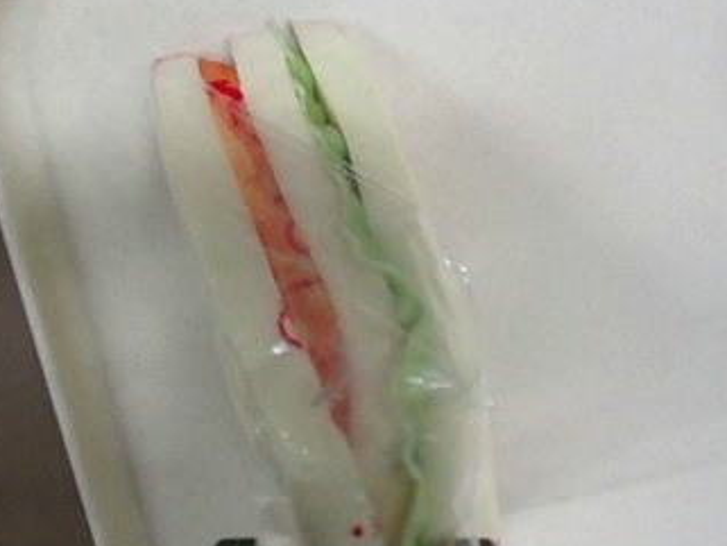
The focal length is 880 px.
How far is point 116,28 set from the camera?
219mm

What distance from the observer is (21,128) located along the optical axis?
22.4 centimetres

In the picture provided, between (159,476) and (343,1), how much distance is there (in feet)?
0.46

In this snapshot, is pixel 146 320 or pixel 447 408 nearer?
pixel 447 408

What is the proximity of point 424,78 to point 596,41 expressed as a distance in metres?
0.04

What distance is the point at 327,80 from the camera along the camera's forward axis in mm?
189

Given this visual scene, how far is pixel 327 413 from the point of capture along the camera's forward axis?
15.7 cm

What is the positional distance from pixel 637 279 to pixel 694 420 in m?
0.05

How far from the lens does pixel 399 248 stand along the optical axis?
0.17 m

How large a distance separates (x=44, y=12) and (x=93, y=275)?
66mm

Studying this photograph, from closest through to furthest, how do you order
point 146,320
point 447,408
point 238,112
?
1. point 447,408
2. point 238,112
3. point 146,320

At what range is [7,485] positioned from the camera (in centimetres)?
26.2

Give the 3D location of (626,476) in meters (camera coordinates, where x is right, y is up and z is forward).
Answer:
(0.081, -0.063, 0.262)

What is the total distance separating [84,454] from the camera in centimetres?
25.0

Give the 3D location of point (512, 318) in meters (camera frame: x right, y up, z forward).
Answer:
(0.042, -0.013, 0.244)

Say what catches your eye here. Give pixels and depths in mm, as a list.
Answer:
- sandwich (324,359): 161 mm

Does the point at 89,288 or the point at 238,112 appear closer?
the point at 238,112

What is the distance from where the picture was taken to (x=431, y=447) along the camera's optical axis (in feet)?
0.51
